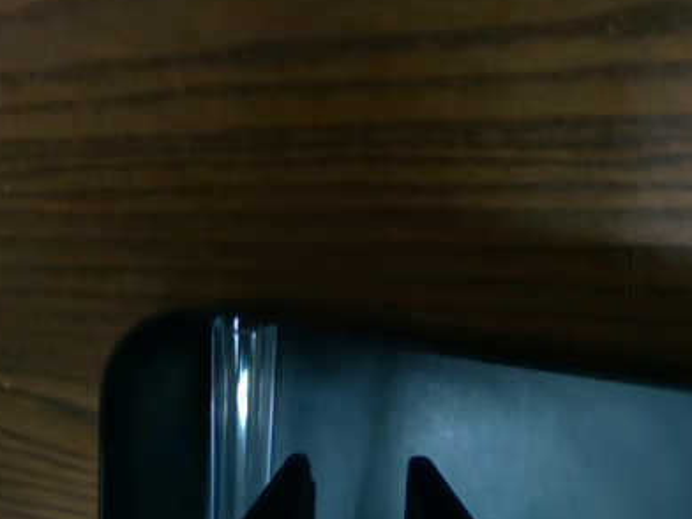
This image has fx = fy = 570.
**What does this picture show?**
It shows a clear, shiny, tube-like object lying in a dark tray on a brown wood-grain surface, with two dark gripper tips at the bottom edge.

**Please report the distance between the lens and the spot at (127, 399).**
16.6cm

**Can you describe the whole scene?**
The scene is dimly lit, with a brown wood-grain surface filling the upper part. Below it is part of a dark tray with a rounded corner, holding a clear, shiny, tube-like object near its left side. Two dark, pointed gripper tips reach in from the bottom edge.

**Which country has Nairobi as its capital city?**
Nairobi is the capital of Kenya.

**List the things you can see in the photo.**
Wood-grain surface, dark tray, clear tube-like object, gripper tips

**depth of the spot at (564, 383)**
14.7cm

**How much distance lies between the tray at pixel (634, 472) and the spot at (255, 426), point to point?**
10.4cm

